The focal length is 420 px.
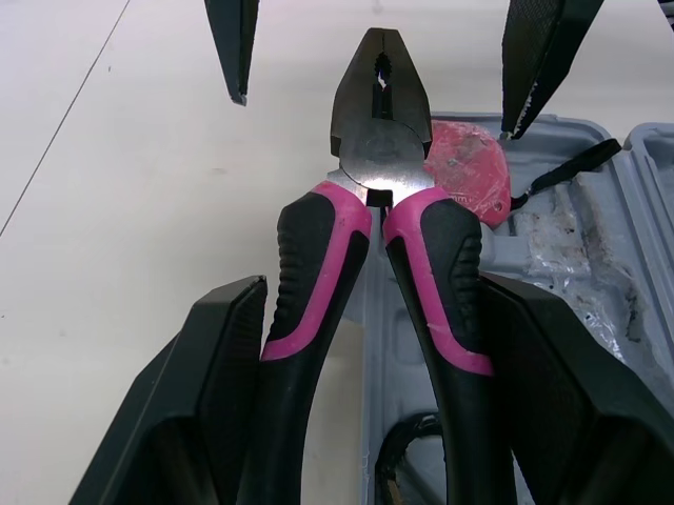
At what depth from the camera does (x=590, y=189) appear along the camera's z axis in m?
0.207

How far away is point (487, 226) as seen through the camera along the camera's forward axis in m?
0.202

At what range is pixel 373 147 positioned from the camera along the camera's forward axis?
0.102 metres

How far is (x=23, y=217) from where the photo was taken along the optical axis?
9.67 inches

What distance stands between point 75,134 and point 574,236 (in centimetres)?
30.6

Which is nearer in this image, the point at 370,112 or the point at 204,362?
the point at 204,362

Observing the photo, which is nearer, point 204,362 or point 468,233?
point 204,362

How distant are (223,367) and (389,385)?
0.125 m

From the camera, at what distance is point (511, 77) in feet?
0.387

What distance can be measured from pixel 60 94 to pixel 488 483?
1.145 ft

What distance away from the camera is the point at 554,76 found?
104mm

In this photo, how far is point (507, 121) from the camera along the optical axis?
0.396ft

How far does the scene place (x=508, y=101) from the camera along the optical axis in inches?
4.73

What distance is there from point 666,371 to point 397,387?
10.7 centimetres

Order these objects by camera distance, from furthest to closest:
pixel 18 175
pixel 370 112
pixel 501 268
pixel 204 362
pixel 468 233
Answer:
pixel 18 175
pixel 501 268
pixel 370 112
pixel 468 233
pixel 204 362

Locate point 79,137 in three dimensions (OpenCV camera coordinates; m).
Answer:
(-0.166, -0.076, 0.273)

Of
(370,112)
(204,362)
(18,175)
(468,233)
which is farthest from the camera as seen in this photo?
(18,175)

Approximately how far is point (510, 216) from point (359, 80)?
0.136 metres

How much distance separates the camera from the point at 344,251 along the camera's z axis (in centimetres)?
8.8

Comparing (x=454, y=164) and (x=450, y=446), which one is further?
(x=454, y=164)

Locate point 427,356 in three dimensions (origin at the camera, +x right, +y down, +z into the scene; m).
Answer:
(0.018, 0.019, 0.078)

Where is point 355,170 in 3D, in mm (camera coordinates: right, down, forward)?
(5, -20, 99)
